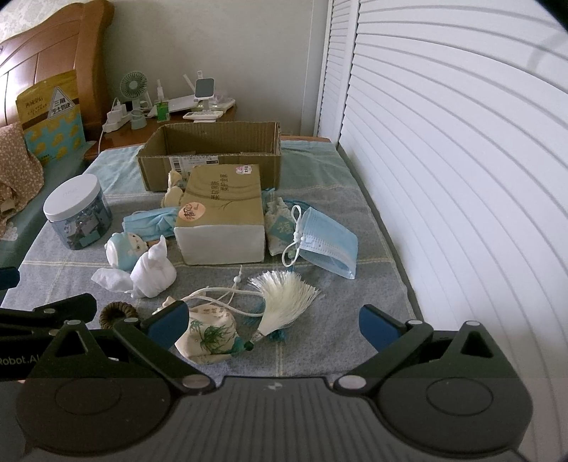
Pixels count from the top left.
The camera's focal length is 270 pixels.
Wiping the photo from its left edge toward its right edge, which gets reached sooner, the tissue pack seen at column 224, row 220 or the folded blue mask seen at column 327, row 242? -> The tissue pack
Starting at the printed sachet pouch seen at column 209, row 338 in the picture, which horizontal direction leads away from the folded blue mask seen at column 327, row 242, left or right? -> Left
